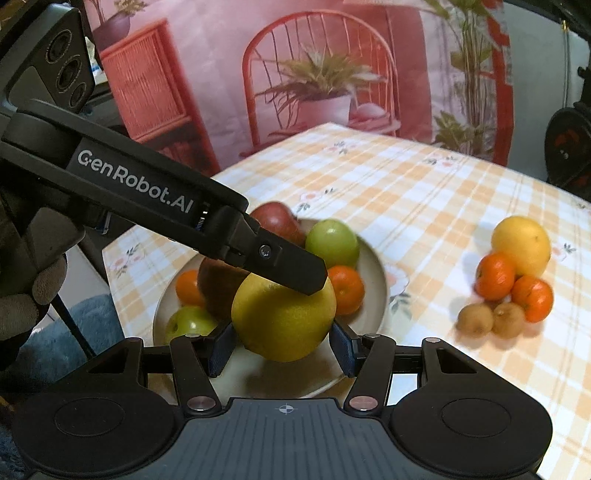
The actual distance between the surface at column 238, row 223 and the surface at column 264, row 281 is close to two inches.
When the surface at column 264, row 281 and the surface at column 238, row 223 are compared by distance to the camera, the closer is the surface at column 238, row 223.
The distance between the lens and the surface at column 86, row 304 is eleven inches.
